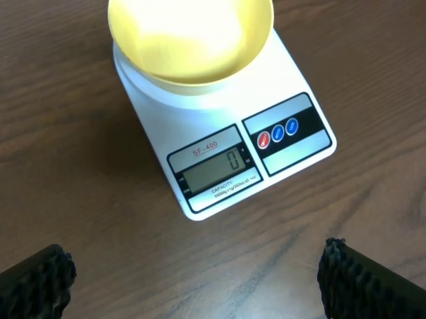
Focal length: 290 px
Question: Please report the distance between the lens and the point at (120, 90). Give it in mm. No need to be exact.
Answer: around 276mm

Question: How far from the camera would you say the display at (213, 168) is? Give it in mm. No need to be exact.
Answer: around 248mm

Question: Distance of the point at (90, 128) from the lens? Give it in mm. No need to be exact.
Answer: around 266mm

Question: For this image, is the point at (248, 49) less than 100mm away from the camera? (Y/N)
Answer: N

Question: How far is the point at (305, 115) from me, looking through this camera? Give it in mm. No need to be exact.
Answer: around 266mm

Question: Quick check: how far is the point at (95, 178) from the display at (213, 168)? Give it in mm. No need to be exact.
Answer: around 106mm

